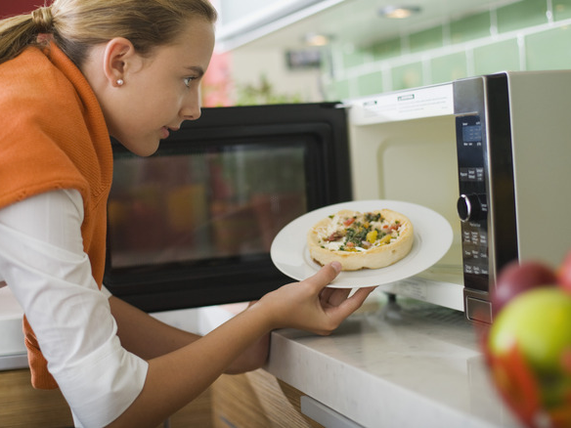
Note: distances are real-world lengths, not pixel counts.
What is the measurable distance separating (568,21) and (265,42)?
30.1 inches

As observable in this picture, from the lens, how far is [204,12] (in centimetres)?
85

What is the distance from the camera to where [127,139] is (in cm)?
86

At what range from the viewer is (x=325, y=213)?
1037 millimetres

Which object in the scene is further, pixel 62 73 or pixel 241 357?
pixel 241 357

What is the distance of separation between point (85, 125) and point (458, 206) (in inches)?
17.6

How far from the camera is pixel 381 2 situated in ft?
4.16

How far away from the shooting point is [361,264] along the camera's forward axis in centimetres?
88

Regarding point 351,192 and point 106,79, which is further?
point 351,192

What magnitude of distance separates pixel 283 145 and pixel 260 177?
0.23 ft

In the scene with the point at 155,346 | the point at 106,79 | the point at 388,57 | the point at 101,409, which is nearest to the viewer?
the point at 101,409

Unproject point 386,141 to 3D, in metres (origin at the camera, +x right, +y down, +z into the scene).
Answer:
(0.17, -0.12, 1.14)

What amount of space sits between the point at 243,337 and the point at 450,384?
253 mm

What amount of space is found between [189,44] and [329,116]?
1.18 feet

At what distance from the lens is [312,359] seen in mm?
805

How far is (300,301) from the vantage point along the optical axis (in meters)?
0.80

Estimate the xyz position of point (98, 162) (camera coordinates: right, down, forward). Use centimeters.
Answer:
(-22, -6, 80)

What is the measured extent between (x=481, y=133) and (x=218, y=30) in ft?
3.52

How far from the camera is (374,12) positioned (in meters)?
1.36

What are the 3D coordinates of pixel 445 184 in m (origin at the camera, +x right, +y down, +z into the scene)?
(0.27, -0.05, 1.15)

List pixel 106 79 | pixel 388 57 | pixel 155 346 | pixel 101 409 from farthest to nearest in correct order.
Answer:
pixel 388 57
pixel 155 346
pixel 106 79
pixel 101 409

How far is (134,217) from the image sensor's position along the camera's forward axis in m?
1.12

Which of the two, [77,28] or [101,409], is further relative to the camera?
[77,28]
